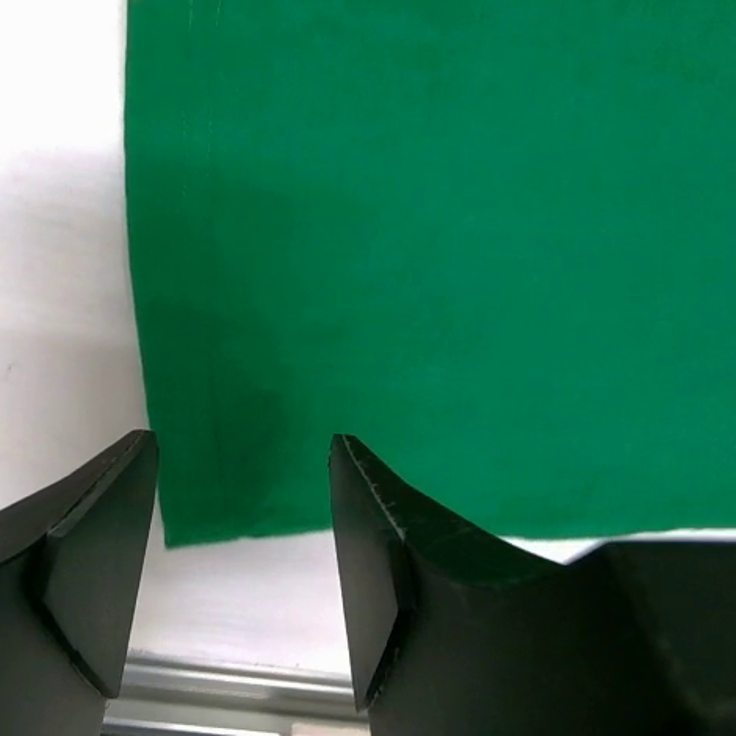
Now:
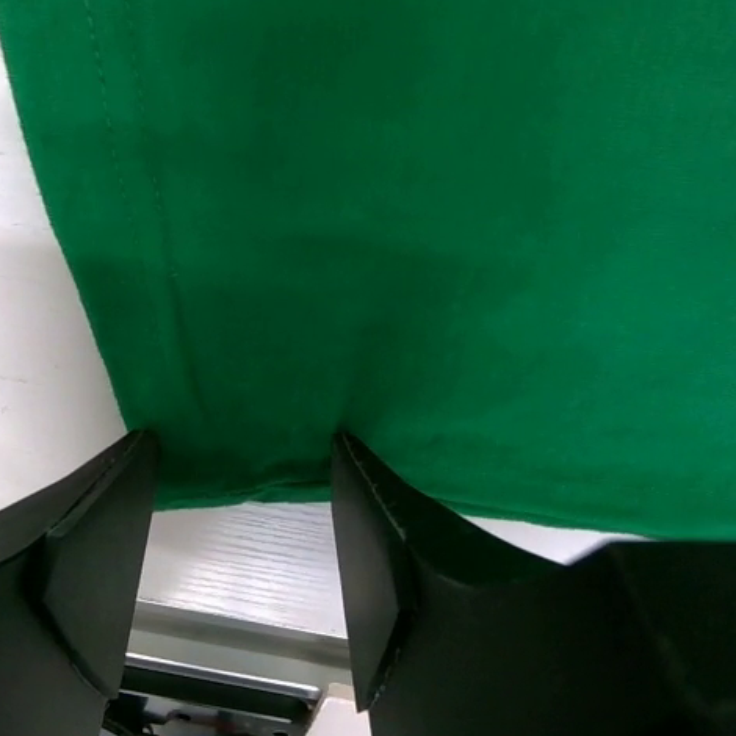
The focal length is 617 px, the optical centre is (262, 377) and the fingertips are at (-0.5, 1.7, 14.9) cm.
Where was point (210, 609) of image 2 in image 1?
[196, 655]
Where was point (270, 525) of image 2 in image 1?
[260, 565]
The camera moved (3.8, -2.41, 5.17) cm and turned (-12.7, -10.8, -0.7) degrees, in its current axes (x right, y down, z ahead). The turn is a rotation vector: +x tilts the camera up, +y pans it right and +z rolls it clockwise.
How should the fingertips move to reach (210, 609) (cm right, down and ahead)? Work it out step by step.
Match in image 1: (196, 655)
Lens distortion: small
Without the rotation = (196, 655) rotated by (12.7, 10.8, 0.7) degrees = (311, 502)
Shift in y = 502 - 609 = -107 px
Pixels from centre = 502 - 377 = 125 px
Depth = (focal length · move down - pixels from centre · move ahead) / shift = (617 · (-2.41) - 125 · 5.17) / (-107) = (-1486.97 - 646.25) / (-107) = -2133.22 / (-107) = 19.9 cm
Right of the camera = (x - centre x) · depth / focal length = (210 - 262) · 19.9 / 617 = -1.7 cm
Down from the camera = (y - centre y) · depth / focal length = (609 - 377) · 19.9 / 617 = 7.5 cm
From the fingertips = (right, down, depth) - fingertips = (-1.7, 7.5, 19.9) - (-0.5, 1.7, 14.9) = (-1.2, 5.8, 5.0) cm
Between the fingers? no
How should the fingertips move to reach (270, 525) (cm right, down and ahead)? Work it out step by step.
Match in image 1: (260, 565)
Lens distortion: small
Without the rotation = (260, 565) rotated by (12.7, 10.8, 0.7) degrees = (374, 425)
Shift in x = 374 - 270 = 104 px
Pixels from centre = 374 - 262 = 112 px
Depth = (focal length · move right - pixels from centre · move ahead) / shift = (617 · 3.8 - 112 · 5.17) / 104 = (2344.6 - 579.04) / 104 = 1765.56 / 104 = 17.0 cm
Right of the camera = (x - centre x) · depth / focal length = (270 - 262) · 17.0 / 617 = 0.2 cm
Down from the camera = (y - centre y) · depth / focal length = (525 - 377) · 17.0 / 617 = 4.1 cm
From the fingertips = (right, down, depth) - fingertips = (0.2, 4.1, 17.0) - (-0.5, 1.7, 14.9) = (0.7, 2.4, 2.1) cm
Between the fingers? no
